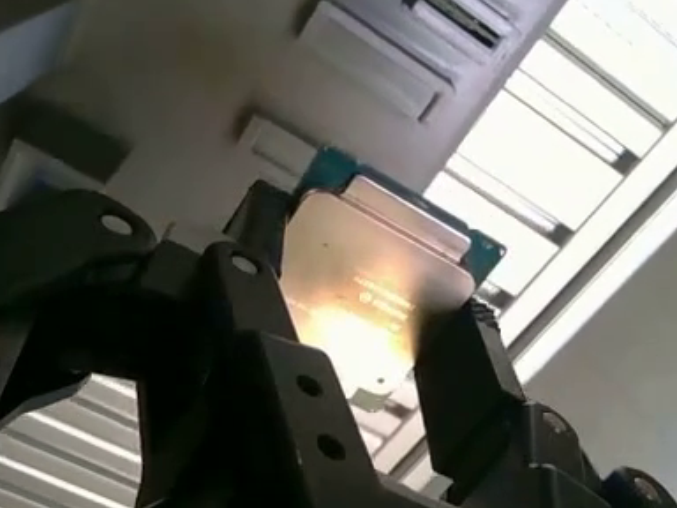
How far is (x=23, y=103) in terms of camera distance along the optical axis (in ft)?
0.879

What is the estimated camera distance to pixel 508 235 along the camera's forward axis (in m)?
0.304

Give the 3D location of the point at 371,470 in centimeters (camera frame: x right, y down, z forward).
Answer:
(0.4, 2.4, 7.6)

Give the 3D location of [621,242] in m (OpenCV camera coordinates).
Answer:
(0.124, -0.005, 0.305)

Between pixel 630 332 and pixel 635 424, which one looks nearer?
pixel 630 332

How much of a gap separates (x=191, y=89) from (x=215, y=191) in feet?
0.136

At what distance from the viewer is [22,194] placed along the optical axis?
249 millimetres

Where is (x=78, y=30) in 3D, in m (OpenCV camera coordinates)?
(-0.093, -0.080, 0.255)

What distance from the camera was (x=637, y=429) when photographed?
1314 millimetres

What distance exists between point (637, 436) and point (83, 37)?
4.369 feet

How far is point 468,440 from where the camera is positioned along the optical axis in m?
0.127

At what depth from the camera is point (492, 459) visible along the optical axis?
119mm

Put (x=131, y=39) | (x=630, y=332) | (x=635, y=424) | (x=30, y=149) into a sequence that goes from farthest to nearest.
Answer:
(x=635, y=424), (x=630, y=332), (x=131, y=39), (x=30, y=149)

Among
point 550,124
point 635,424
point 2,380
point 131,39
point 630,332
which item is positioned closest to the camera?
point 2,380

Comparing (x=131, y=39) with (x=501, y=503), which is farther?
(x=131, y=39)

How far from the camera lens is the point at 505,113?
27.9cm

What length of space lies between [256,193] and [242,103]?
0.137 m

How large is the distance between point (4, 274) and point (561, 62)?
23.6 centimetres

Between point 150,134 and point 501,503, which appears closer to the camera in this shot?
point 501,503

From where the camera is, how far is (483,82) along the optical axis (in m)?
0.264

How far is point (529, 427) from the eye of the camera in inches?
4.37

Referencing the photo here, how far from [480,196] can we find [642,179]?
6.8 cm

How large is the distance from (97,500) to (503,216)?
266mm
